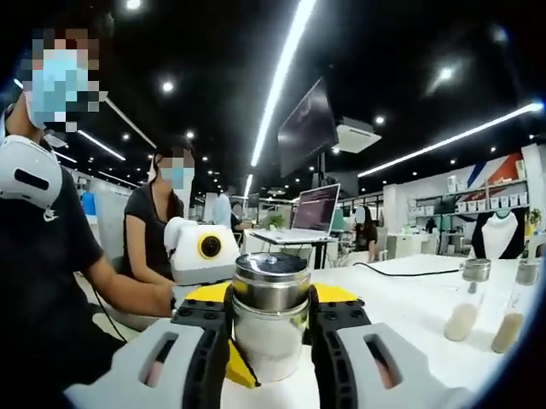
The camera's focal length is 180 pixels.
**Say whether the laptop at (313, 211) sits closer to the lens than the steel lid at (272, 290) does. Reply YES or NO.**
NO

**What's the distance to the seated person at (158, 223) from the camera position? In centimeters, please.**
63.4 centimeters or so.

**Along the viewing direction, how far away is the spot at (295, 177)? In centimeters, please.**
That's 569.9 centimeters.

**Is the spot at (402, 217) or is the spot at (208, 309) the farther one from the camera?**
Farther: the spot at (402, 217)

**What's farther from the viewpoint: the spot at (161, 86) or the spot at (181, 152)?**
I think the spot at (161, 86).

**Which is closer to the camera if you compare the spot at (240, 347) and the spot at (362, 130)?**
The spot at (240, 347) is the nearer one.

